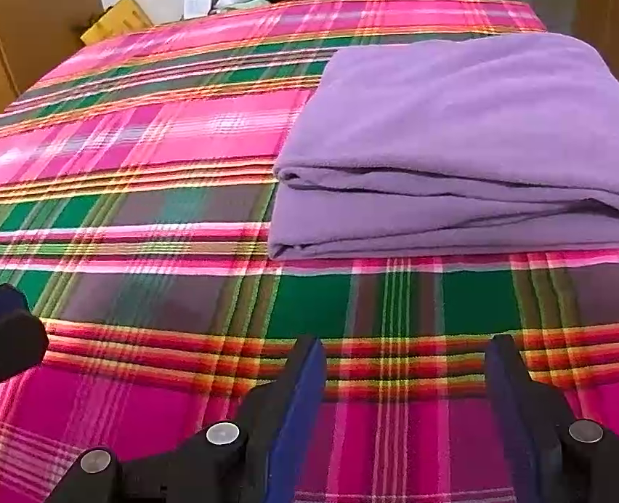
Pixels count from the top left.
Is point [330, 341] located more distant from the camera compared to point [122, 137]?
Answer: No
I'm checking: point [439, 447] further than 20cm from the camera?
Answer: No
Along the viewing direction, how far away is point [604, 23], in centimetres? Roughly is fine.
Answer: 101cm or so.
